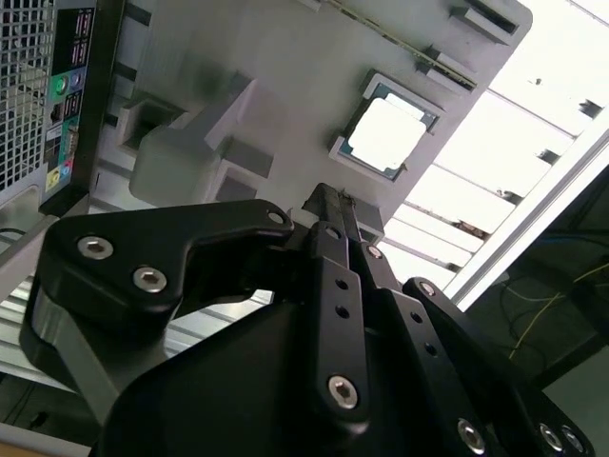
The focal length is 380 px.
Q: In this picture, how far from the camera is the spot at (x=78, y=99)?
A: It's about 10.0 inches away.
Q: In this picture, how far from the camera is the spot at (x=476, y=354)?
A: It's about 3.8 inches away.
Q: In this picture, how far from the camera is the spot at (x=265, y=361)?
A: It's about 2.8 inches away.
